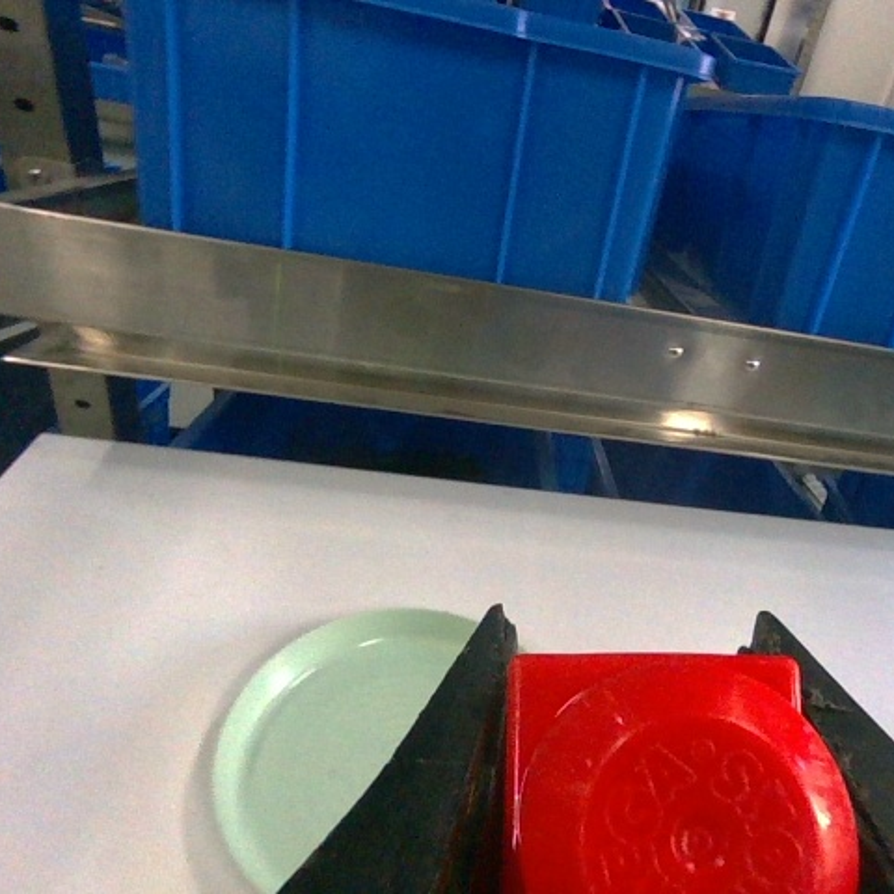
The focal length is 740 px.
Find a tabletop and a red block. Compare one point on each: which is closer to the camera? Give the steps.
Tabletop: at (142, 617), depth ≈ 43.2 cm
Red block: at (671, 772), depth ≈ 6.5 cm
Depths: 6.5 < 43.2
Closer to the camera: red block
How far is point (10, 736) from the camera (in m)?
0.360
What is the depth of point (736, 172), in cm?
61.0
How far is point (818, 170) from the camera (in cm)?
48.1
